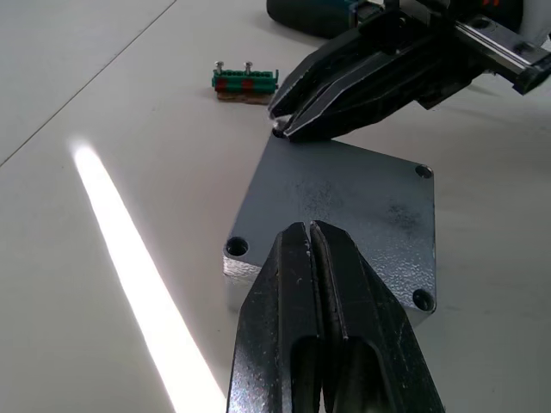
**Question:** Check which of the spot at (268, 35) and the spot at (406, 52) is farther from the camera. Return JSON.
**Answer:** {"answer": "spot at (268, 35)"}

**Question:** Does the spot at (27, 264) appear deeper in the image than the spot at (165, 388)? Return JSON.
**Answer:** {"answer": true}

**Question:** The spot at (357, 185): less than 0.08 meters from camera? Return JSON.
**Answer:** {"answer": false}

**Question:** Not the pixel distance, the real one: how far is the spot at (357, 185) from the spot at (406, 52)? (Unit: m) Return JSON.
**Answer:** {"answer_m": 0.059}

